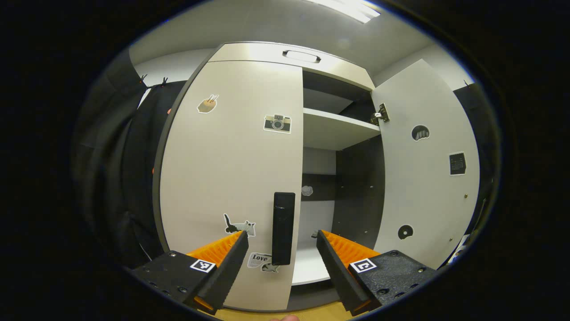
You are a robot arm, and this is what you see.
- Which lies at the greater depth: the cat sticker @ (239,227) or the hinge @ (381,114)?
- the hinge
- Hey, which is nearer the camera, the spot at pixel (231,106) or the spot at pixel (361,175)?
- the spot at pixel (231,106)
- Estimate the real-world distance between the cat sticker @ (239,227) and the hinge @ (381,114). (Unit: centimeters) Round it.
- about 44 centimeters
